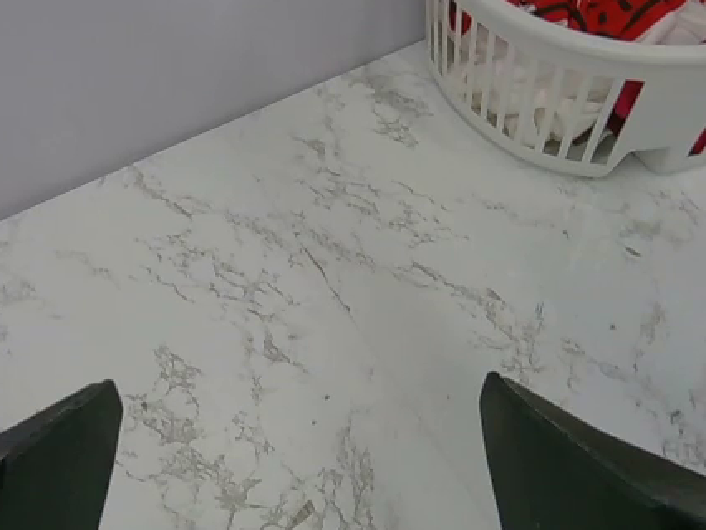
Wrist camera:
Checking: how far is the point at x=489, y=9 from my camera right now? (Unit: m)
0.517 m
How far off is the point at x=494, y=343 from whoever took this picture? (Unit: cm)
52.3 cm
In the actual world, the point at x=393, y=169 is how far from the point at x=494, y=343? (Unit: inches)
8.1 in
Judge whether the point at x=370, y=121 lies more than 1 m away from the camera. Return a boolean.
false
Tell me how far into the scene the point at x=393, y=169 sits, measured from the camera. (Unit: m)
0.639 m
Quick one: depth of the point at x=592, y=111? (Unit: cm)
54.7 cm
